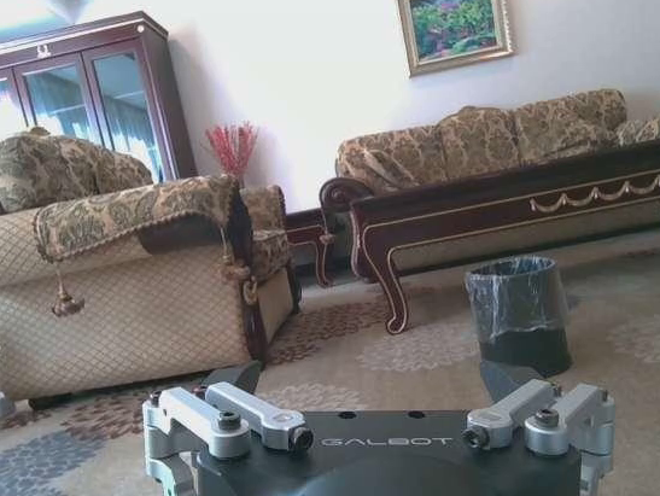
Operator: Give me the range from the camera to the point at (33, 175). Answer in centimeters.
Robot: The point at (33, 175) appears at a camera distance of 157.8 cm.
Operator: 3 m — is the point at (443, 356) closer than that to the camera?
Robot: yes
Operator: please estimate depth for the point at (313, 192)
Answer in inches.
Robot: The point at (313, 192) is at a depth of 147.4 in.
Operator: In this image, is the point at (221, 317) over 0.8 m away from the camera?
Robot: yes
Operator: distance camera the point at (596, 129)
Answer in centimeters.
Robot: The point at (596, 129) is at a depth of 309.9 cm.
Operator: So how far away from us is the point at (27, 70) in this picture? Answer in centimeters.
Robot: The z-distance from the camera to the point at (27, 70) is 345.4 cm.
